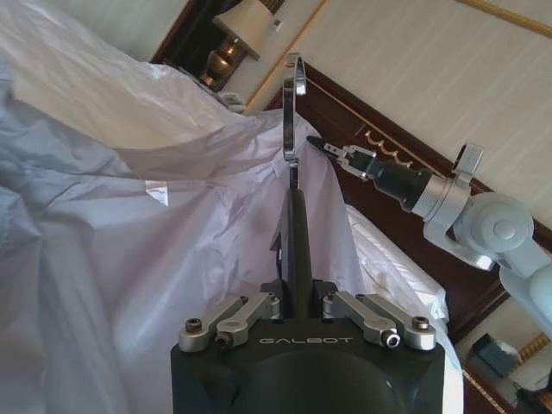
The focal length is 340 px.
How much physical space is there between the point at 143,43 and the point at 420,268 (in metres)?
3.42

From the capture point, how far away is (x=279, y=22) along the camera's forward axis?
2722 millimetres

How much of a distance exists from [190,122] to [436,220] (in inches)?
39.92

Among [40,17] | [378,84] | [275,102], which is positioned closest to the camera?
[40,17]

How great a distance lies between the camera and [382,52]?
219.4cm

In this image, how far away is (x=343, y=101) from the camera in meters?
2.21

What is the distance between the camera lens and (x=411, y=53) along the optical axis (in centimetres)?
208.7

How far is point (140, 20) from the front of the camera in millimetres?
3321

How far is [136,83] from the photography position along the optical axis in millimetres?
1212

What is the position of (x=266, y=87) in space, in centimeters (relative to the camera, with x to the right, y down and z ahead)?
(-8.4, -97.4, 266.3)

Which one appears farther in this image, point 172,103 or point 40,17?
point 172,103

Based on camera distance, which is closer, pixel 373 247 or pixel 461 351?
pixel 373 247

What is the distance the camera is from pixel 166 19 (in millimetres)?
3461

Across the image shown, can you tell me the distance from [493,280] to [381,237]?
562 millimetres

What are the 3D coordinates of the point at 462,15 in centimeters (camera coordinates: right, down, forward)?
(107.8, -114.1, 196.1)

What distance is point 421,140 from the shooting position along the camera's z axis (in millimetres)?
1966

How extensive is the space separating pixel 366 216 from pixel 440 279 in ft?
1.71

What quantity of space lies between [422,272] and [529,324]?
516 millimetres

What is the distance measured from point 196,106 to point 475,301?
5.270ft

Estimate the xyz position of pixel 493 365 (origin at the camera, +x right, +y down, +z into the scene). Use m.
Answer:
(0.898, 0.639, 1.399)

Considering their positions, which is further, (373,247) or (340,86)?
(340,86)

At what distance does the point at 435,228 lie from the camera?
1.589ft

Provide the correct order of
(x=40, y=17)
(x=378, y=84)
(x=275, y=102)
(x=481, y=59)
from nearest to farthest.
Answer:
(x=40, y=17)
(x=481, y=59)
(x=378, y=84)
(x=275, y=102)
